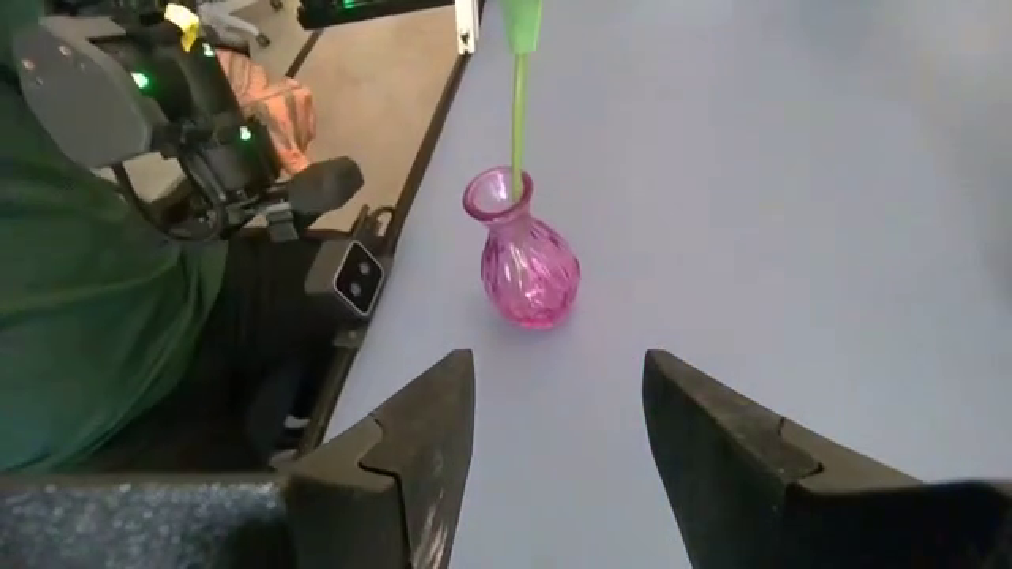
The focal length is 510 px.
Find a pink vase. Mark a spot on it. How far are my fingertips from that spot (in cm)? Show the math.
Where the fingertips would meet: pixel (562, 375), depth ≈ 10.9 cm
Pink vase: pixel (528, 260), depth ≈ 28.8 cm
Forward = object depth − fingertip depth = 28.8 − 10.9 = 17.9 cm
Right of the fingertips ≈ -0.1 cm
Down from the fingertips ≈ -3.4 cm
Straight-line distance = √(forward² + right² + down²) = √(17.9² + (-0.1)² + (-3.4)²) = 18.2 cm
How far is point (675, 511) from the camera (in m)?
0.089
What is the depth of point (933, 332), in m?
0.276
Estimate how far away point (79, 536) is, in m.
0.036
